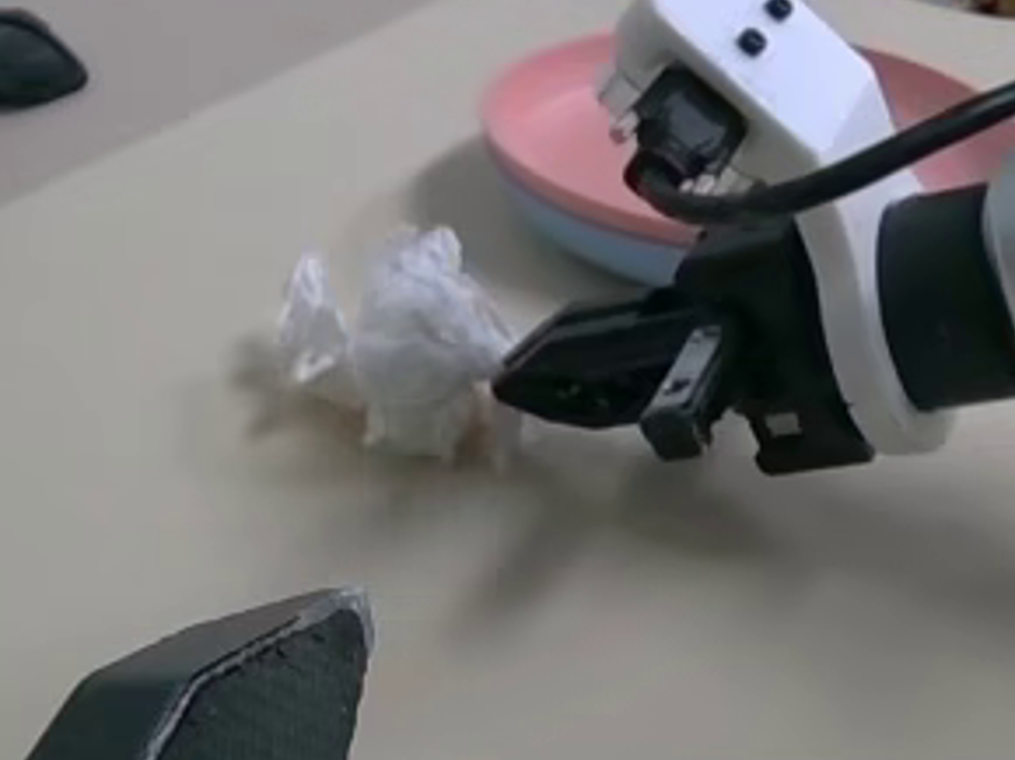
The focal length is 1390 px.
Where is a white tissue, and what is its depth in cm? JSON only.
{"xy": [414, 362], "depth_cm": 36.1}
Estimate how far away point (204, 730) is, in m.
0.07
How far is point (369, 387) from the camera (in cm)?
36.5
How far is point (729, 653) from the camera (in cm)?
30.7
